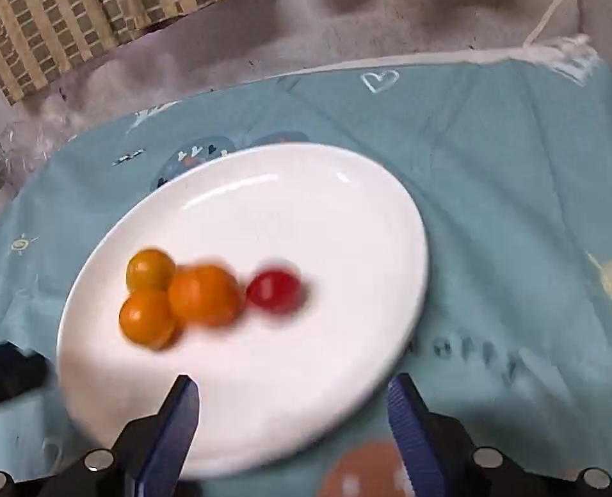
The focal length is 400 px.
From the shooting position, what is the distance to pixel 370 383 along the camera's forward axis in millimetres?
158

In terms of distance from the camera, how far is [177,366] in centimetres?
22.7

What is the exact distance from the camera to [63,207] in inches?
17.16

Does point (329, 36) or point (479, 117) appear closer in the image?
point (479, 117)

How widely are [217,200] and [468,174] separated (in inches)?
7.76

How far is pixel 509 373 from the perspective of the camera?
0.537 ft

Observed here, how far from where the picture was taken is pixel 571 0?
606mm

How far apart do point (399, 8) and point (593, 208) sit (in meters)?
0.78

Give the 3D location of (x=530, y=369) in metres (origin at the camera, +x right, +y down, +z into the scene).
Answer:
(0.108, 0.056, 0.160)

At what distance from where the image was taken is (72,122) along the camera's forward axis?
111.5 cm

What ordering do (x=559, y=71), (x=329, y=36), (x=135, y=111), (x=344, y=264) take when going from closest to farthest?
(x=344, y=264) → (x=559, y=71) → (x=329, y=36) → (x=135, y=111)

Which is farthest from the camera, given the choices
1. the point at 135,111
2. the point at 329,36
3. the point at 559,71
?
the point at 135,111

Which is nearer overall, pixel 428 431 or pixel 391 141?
pixel 428 431

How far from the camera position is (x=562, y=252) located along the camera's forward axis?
7.76 inches

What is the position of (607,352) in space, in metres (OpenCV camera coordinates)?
(0.153, 0.048, 0.150)

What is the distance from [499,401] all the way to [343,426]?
3.04 inches

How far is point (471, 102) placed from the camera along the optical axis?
32.9 centimetres

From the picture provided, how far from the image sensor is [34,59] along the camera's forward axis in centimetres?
83.2

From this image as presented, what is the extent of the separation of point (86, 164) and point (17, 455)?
422 mm

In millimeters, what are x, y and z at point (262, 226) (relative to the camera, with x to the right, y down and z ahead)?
(-32, -16, 289)

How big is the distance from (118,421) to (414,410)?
18.3cm

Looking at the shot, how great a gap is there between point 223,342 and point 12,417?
0.21m

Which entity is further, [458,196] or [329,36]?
[329,36]
